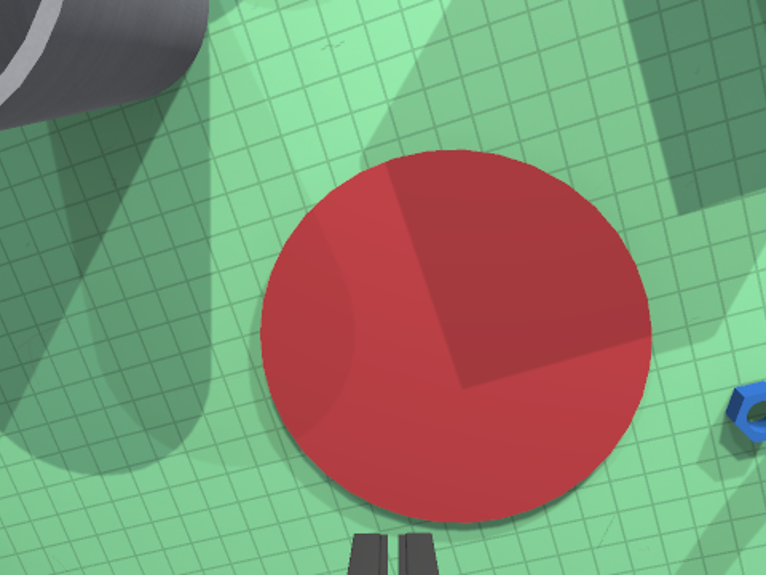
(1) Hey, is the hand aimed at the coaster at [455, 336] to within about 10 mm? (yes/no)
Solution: no
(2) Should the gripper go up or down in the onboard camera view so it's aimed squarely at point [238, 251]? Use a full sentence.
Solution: Per the wrist feed, pointing the jaws at point [238, 251] needs a move up.
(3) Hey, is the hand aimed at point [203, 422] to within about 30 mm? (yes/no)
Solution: no
